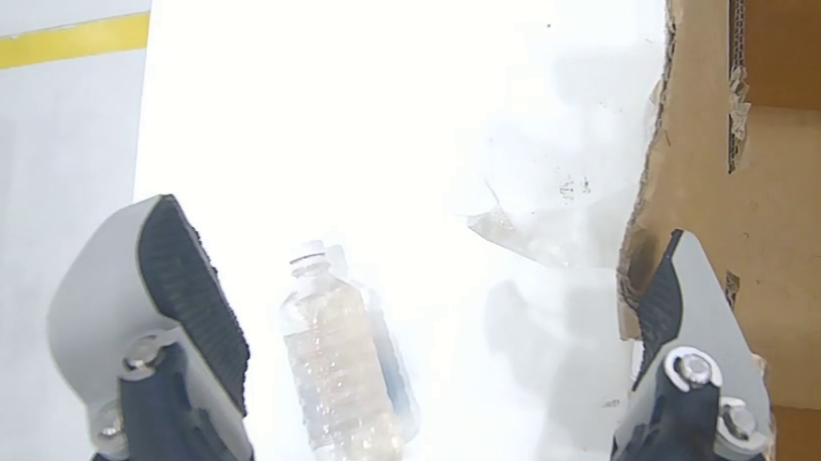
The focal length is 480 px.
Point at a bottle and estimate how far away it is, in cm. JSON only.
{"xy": [353, 430], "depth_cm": 35.1}
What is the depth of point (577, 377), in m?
0.361
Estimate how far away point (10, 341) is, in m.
1.190
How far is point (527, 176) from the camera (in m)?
0.386
